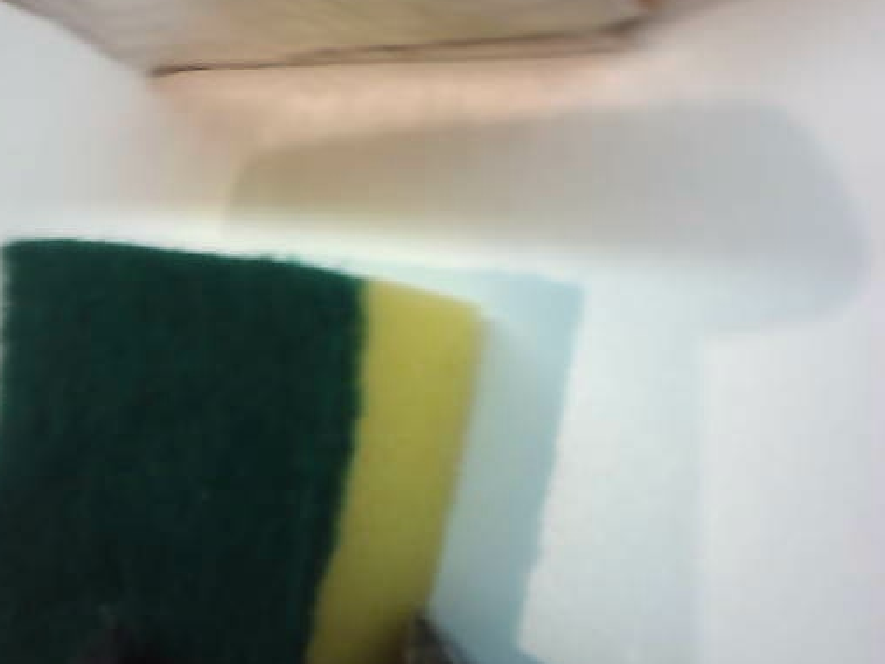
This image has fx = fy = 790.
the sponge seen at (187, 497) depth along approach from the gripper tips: 0.5 cm
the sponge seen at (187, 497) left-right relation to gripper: left
